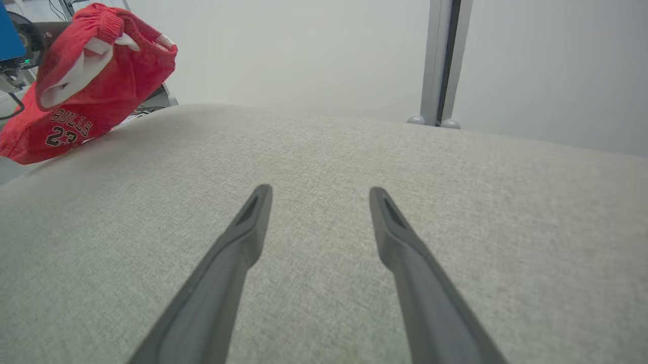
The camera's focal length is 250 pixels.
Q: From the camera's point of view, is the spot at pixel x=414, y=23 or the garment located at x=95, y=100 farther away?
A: spot at pixel x=414, y=23
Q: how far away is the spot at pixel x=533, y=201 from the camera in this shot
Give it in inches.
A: 6.4
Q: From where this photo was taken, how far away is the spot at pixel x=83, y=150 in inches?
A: 14.0
